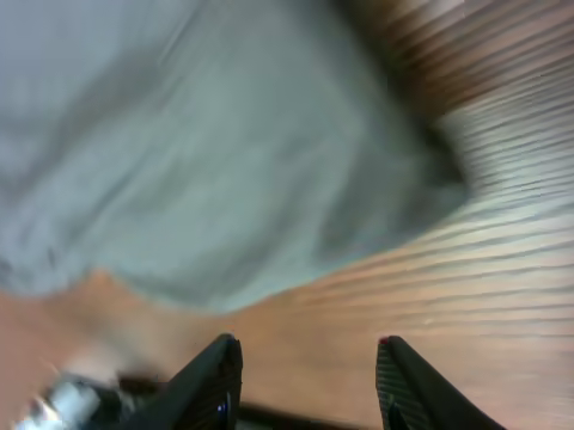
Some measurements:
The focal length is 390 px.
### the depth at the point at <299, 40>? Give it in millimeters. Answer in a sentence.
From where the picture was taken, the point at <299, 40> is about 137 mm away.

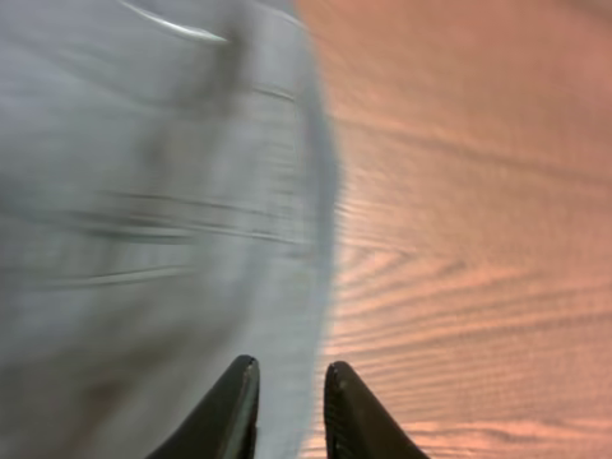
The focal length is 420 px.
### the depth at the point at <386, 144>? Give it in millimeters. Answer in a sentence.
From where the picture was taken, the point at <386, 144> is about 304 mm away.

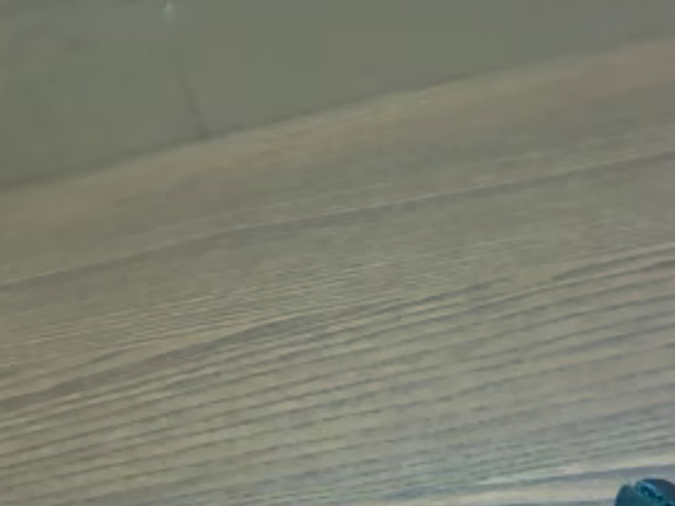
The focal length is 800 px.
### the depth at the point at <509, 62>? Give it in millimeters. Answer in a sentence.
From where the picture was taken, the point at <509, 62> is about 613 mm away.

